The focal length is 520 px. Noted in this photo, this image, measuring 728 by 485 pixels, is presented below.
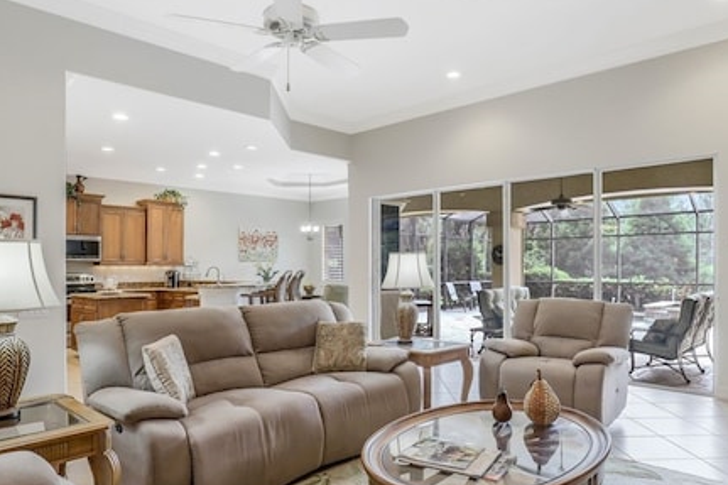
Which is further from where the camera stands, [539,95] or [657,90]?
[539,95]

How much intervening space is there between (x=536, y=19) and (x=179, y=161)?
5614mm

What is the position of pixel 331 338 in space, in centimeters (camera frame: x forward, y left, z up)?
(375, 23, -70)

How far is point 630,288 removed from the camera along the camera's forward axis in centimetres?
527

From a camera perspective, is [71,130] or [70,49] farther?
[71,130]

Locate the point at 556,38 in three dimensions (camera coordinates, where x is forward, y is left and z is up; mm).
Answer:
(4852, -1820, 1914)

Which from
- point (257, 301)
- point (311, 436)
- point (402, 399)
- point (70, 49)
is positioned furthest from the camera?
point (257, 301)

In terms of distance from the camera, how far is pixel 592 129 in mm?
5370

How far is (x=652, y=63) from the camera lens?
4958 millimetres

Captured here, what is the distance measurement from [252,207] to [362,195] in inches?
173

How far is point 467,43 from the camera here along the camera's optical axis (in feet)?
16.4

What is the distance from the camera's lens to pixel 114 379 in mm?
2964

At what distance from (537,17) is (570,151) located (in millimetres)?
1617

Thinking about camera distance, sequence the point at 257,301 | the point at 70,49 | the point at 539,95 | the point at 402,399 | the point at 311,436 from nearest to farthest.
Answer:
the point at 311,436 < the point at 402,399 < the point at 70,49 < the point at 539,95 < the point at 257,301

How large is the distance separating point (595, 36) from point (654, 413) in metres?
3.42

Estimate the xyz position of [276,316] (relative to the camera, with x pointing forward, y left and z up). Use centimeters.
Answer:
(375, 62, -54)

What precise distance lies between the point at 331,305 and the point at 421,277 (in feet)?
2.95

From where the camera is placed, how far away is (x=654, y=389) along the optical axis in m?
4.87

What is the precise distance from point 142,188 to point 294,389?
309 inches

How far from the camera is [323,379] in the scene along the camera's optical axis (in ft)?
11.3

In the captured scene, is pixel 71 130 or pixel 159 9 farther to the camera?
pixel 71 130

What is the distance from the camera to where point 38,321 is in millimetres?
4008

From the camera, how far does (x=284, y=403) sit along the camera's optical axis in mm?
2927
